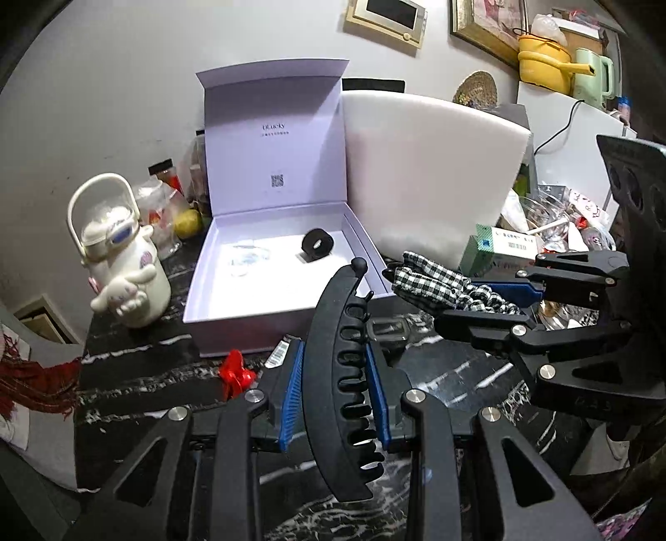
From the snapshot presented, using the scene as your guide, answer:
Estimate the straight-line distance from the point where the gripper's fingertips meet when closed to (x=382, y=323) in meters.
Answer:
0.126

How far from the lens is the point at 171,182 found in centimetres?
44.9

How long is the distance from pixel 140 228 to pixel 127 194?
0.152 feet

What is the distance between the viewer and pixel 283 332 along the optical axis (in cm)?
25.5

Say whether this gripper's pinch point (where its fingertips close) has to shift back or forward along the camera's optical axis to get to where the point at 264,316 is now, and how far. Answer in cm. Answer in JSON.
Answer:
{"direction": "forward", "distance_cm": 10.3}

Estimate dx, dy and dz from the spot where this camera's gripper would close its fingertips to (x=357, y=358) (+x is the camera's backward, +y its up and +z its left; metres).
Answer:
(0.017, 0.000, -0.012)

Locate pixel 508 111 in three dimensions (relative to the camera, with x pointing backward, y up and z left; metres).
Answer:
(-0.360, 0.370, -0.384)

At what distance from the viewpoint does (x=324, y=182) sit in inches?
15.46

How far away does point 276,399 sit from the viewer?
0.078 meters

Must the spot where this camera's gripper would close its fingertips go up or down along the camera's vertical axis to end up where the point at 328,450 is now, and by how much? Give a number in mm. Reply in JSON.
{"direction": "down", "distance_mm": 33}

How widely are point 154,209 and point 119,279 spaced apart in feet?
0.609

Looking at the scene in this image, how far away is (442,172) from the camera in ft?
0.959

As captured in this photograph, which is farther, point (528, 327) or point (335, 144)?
point (335, 144)

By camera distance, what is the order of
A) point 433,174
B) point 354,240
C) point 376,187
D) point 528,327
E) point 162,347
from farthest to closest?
point 354,240 → point 376,187 → point 433,174 → point 162,347 → point 528,327

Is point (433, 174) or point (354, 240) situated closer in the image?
point (433, 174)

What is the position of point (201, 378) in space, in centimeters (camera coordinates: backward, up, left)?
(-23.5, -10.3, 14.0)

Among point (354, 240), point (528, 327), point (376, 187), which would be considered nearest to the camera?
point (528, 327)

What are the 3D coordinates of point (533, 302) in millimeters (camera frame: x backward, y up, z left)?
(-116, -12, -119)

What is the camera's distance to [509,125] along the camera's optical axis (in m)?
0.208

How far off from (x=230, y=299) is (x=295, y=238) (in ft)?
0.531

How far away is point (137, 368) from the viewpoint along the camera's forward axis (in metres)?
0.230

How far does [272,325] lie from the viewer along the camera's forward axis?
24.4 centimetres

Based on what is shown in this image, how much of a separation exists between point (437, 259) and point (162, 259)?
18.45 inches

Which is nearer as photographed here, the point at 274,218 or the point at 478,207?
the point at 478,207

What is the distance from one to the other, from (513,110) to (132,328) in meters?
0.795

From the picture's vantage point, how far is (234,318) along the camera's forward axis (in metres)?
0.228

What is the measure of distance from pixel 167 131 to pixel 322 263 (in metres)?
0.470
